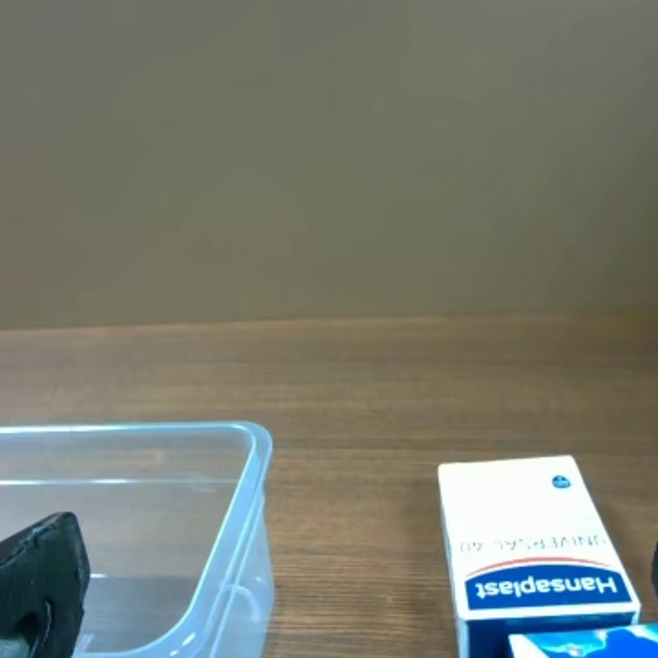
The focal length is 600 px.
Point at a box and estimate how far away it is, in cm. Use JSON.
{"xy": [534, 567], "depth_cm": 27.9}
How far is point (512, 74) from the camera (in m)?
0.526
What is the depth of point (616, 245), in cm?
59.3
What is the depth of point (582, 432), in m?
0.435
